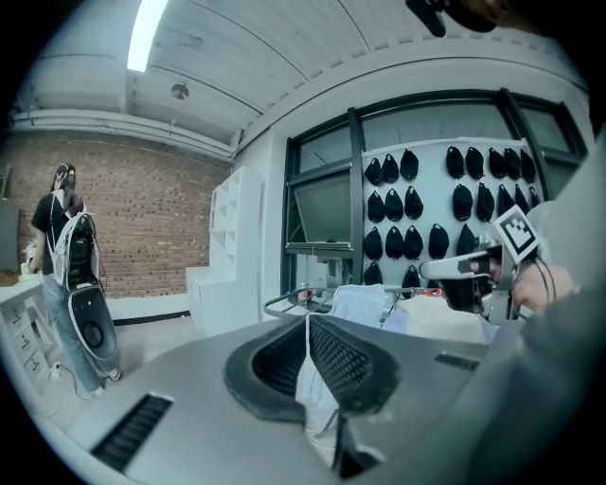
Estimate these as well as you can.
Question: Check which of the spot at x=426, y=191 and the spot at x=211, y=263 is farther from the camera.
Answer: The spot at x=211, y=263.

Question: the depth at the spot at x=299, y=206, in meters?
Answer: Approximately 1.81m.

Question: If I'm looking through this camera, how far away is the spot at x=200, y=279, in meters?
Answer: Approximately 1.17m.

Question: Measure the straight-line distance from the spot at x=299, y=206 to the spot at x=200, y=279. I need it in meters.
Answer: Approximately 1.41m.

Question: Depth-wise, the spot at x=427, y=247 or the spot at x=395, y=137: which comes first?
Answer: The spot at x=427, y=247.

